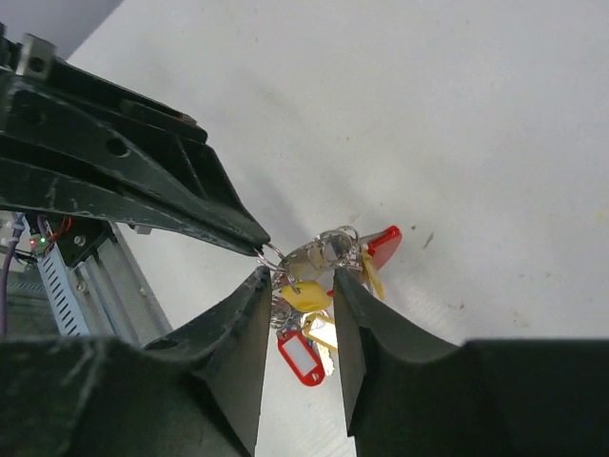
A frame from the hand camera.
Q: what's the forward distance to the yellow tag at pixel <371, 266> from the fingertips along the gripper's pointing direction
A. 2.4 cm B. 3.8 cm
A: B
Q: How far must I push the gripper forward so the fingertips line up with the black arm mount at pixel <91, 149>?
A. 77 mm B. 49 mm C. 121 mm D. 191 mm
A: B
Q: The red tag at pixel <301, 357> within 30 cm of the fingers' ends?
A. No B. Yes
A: B
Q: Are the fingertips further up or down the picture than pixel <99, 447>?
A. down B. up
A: B
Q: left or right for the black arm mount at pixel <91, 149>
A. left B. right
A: A
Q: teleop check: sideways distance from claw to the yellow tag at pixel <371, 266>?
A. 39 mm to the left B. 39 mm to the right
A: B
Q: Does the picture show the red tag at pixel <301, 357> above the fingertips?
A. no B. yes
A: A
